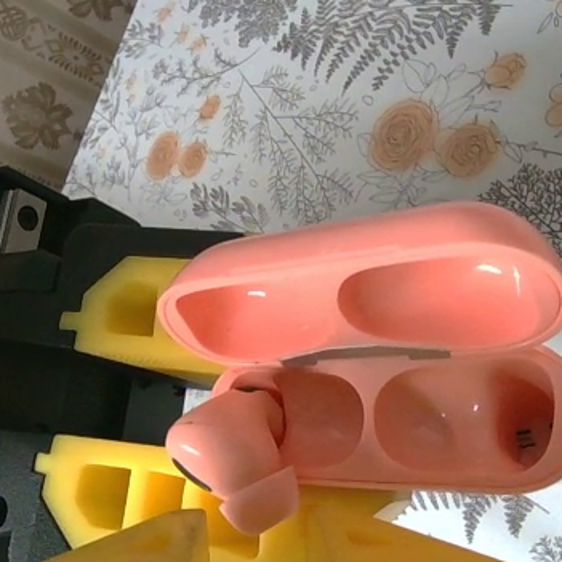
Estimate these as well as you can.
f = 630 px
[request] If this photo were rotated 180 degrees, would the salmon-pink charging case near (378,338) end up right of centre?
[reply] no
[request] Should a person facing the camera turn right to look at the lid?
[reply] no
